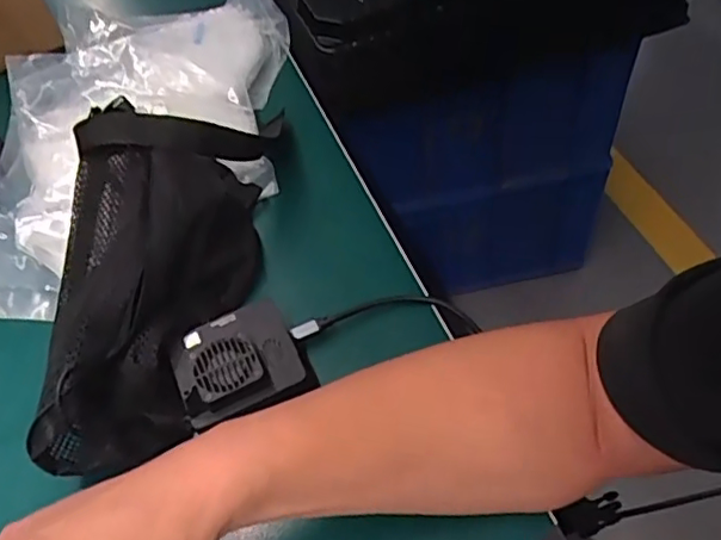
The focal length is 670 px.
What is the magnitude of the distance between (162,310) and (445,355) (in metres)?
0.188

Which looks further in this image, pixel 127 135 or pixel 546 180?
pixel 546 180

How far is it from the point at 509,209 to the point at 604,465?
2.639ft

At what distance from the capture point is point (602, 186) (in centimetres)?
116.0

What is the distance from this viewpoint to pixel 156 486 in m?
0.290

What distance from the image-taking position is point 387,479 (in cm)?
32.6

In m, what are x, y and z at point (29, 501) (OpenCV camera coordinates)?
(-0.222, 0.155, 0.454)

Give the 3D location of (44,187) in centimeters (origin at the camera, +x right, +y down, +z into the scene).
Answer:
(-24.8, -6.5, 53.2)

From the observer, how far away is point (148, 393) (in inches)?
16.30

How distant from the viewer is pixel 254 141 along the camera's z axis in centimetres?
51.2

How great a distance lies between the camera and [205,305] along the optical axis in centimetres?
46.3

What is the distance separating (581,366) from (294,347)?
0.178 m

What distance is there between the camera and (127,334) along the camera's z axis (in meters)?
0.418

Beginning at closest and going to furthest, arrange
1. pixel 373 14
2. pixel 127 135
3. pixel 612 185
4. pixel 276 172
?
pixel 127 135 → pixel 276 172 → pixel 373 14 → pixel 612 185

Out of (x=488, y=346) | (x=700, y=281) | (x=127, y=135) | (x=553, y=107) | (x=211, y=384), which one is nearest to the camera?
(x=700, y=281)

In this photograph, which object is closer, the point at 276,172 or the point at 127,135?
the point at 127,135

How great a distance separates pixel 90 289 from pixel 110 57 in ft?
0.988

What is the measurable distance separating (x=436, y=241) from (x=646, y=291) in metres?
0.533

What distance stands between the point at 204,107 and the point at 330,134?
0.356 feet

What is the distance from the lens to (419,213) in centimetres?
108.1

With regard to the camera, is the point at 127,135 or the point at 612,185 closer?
the point at 127,135

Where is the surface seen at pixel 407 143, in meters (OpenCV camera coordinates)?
(0.064, -0.171, 0.909)

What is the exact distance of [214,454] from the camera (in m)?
0.304
